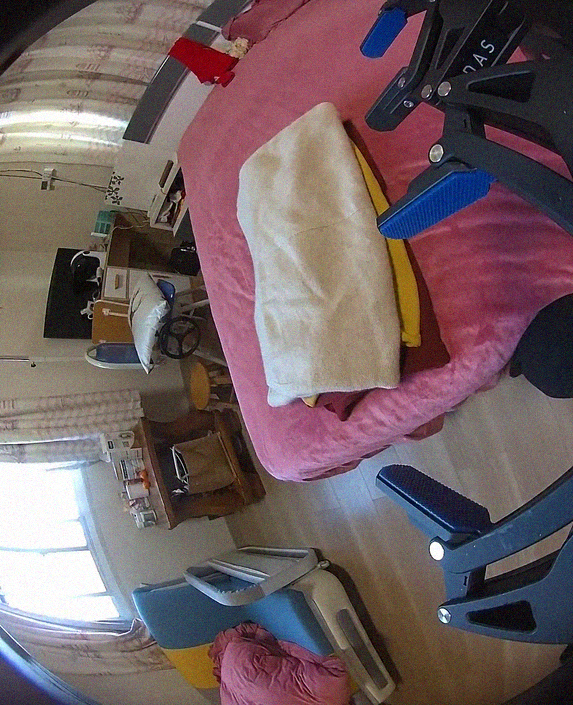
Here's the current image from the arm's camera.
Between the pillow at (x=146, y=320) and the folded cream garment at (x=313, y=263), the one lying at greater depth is the pillow.
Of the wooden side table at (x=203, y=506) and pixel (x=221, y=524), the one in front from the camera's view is the wooden side table at (x=203, y=506).
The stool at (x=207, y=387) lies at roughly 1.280 m from the camera.
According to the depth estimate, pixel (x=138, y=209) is 1.622 m from the camera.
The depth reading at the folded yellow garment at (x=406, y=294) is 0.294 m.
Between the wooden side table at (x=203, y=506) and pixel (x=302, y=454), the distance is 0.914 m.
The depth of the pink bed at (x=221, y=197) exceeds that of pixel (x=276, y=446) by 0.190 m.
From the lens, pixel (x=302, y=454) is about 0.452 m away.
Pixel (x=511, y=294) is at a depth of 0.218 m.
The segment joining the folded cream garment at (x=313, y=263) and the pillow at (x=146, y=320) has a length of 0.931 m.
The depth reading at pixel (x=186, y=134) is 1.185 m.
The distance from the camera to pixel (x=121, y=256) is 1.575 m.
